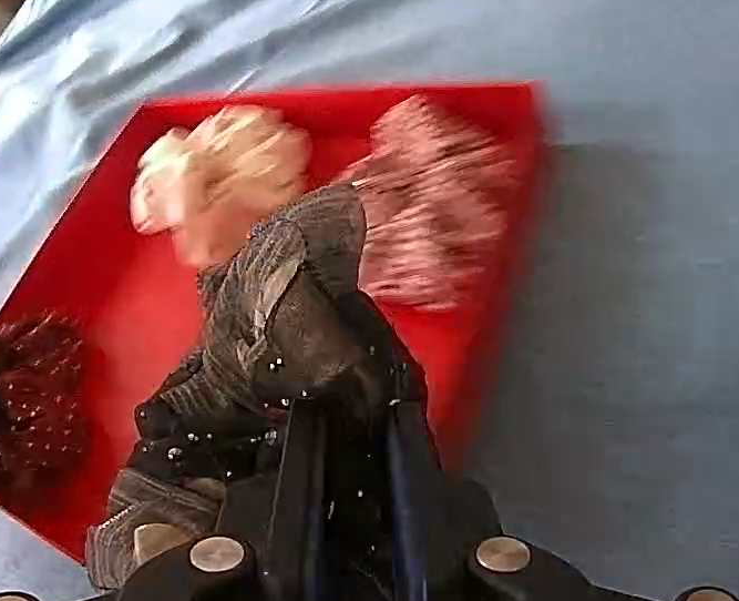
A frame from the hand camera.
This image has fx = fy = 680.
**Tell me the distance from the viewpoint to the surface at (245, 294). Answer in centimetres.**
It's about 12.3 cm away.

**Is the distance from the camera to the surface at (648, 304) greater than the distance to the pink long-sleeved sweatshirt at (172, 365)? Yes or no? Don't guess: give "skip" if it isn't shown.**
skip

